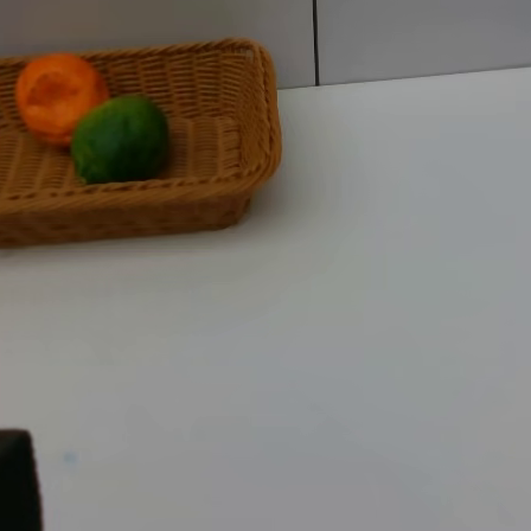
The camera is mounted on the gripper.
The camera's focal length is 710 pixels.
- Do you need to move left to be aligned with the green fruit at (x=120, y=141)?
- Yes
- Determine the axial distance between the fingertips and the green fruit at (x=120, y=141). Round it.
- 0.43 m in the pointing direction.
